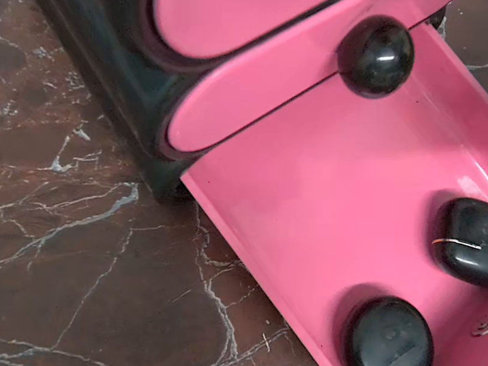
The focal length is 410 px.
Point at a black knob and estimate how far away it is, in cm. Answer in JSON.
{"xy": [377, 53], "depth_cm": 15.7}
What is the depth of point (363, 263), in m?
0.235
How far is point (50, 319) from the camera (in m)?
0.209
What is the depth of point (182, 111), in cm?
13.5
